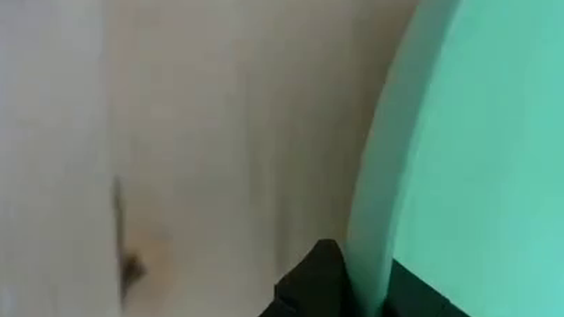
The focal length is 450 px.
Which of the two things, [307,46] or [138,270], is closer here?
[138,270]

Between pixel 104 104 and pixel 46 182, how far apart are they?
0.084 feet

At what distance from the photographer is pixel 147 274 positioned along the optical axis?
131mm

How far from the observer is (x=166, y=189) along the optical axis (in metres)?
0.13

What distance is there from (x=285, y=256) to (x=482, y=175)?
68mm

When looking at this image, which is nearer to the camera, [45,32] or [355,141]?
[45,32]

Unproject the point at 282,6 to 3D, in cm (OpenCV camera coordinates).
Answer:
(0.0, -4.9, 14.9)

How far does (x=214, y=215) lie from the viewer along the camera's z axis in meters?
0.14

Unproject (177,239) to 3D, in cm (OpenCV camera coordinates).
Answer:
(-3.1, 2.4, 13.5)

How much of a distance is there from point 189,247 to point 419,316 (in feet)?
0.28

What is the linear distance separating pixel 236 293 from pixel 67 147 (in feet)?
0.22

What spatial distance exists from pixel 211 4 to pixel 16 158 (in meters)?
0.07

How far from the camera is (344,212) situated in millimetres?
161

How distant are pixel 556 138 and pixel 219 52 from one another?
0.335 ft

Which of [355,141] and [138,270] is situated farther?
[355,141]

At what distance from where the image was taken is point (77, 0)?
0.12 metres

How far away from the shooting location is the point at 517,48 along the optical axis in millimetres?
115

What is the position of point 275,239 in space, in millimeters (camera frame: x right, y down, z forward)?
(-2, 27, 150)

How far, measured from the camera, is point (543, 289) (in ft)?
0.45

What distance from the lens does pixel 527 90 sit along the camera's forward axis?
0.12 m

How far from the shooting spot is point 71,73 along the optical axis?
121 mm
